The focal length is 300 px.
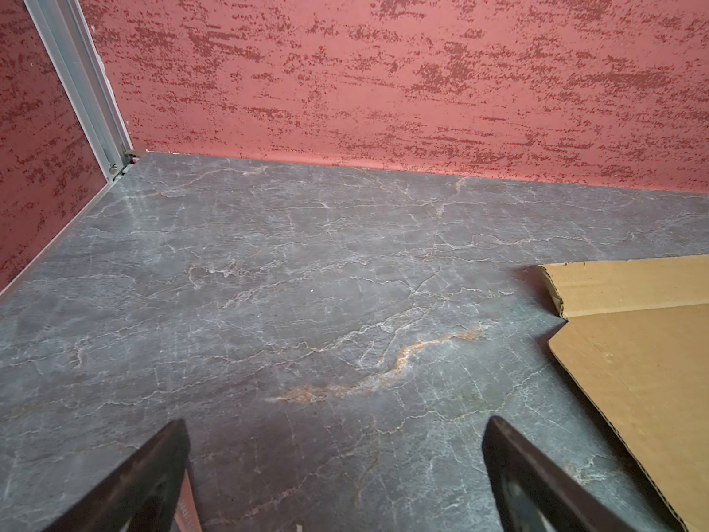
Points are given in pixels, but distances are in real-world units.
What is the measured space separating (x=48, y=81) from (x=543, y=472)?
0.508m

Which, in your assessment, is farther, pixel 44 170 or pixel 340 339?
pixel 44 170

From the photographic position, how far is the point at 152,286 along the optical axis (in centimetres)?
23.9

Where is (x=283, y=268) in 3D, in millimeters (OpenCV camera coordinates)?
(-66, 2, 271)

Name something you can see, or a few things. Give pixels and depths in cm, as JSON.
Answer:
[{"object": "paper box", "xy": [672, 377], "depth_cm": 24.2}]

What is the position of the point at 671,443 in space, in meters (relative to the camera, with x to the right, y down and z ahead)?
(0.203, 0.107, 0.207)

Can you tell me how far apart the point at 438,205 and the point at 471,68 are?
0.161m

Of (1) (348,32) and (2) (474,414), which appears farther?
(1) (348,32)

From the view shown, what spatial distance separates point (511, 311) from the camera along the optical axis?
0.271 meters

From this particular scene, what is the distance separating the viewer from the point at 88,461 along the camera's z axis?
15.5cm

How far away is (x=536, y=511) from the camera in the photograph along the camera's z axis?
7.7 cm

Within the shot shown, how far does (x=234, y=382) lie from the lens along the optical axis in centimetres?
19.5

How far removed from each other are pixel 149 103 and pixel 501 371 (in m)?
0.489

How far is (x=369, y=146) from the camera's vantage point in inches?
17.11

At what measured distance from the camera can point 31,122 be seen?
29.2 cm

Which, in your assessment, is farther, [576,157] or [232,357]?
[576,157]

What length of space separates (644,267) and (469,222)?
0.550 feet

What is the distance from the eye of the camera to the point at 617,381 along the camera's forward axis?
23.3cm
